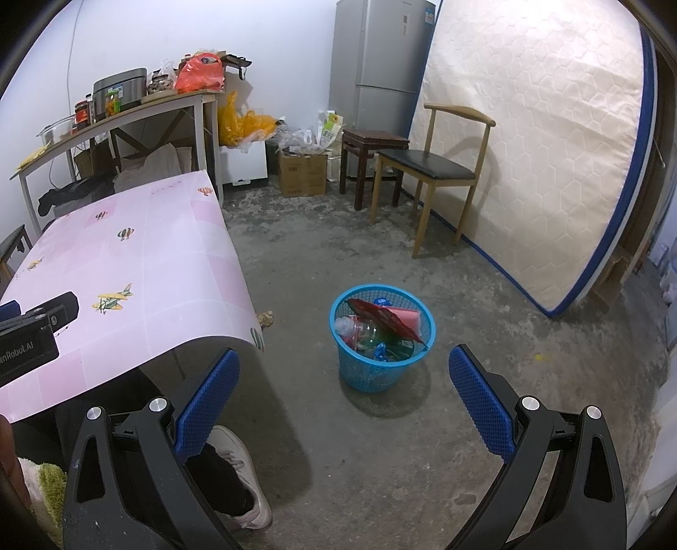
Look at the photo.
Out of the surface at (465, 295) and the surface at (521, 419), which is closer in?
The surface at (521, 419)
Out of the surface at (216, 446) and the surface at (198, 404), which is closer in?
The surface at (198, 404)
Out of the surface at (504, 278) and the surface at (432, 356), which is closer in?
The surface at (432, 356)
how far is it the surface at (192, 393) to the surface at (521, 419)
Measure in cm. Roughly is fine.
11 centimetres
